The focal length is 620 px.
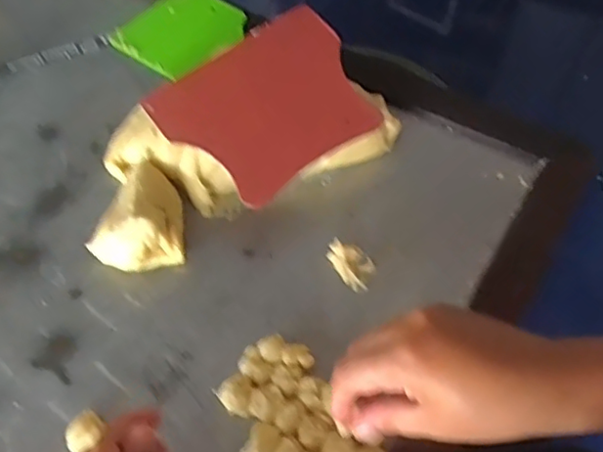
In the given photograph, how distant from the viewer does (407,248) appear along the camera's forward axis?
0.51 m

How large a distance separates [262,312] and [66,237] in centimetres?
17.2

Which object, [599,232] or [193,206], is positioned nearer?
[193,206]

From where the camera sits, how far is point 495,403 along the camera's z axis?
32.8 centimetres

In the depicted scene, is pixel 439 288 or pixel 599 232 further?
pixel 599 232

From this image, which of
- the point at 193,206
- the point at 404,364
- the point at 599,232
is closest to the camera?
the point at 404,364

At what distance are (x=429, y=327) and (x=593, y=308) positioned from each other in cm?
125.7

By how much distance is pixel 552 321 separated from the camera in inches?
58.07

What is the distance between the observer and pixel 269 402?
0.42 metres

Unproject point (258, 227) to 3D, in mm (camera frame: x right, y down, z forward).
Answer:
(-36, 1, 515)

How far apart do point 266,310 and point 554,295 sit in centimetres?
118.6

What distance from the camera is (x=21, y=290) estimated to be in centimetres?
47.5

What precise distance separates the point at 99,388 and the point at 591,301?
1289 millimetres

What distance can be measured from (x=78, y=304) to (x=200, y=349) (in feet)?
0.33

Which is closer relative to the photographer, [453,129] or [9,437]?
[9,437]

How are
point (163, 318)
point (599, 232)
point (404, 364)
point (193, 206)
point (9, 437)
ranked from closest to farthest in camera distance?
1. point (404, 364)
2. point (9, 437)
3. point (163, 318)
4. point (193, 206)
5. point (599, 232)

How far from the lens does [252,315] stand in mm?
479

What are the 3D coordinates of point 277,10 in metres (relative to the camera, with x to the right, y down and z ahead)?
(-0.090, -0.793, 2.255)

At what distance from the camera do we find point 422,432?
0.36 m

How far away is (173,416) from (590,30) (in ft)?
6.04

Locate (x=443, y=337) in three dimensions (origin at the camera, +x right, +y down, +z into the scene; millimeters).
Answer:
(77, 60, 336)

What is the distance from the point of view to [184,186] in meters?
0.52

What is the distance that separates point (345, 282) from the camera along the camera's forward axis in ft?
1.59
